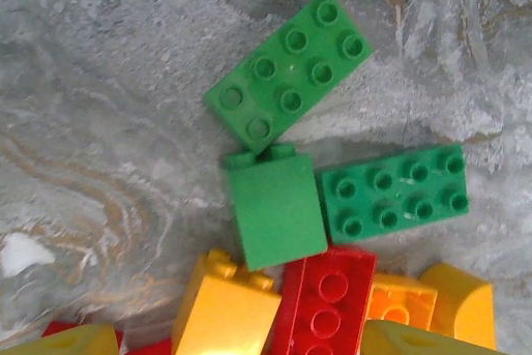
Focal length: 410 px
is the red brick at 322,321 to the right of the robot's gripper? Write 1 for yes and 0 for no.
1
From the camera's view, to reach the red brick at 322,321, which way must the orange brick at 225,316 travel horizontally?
right
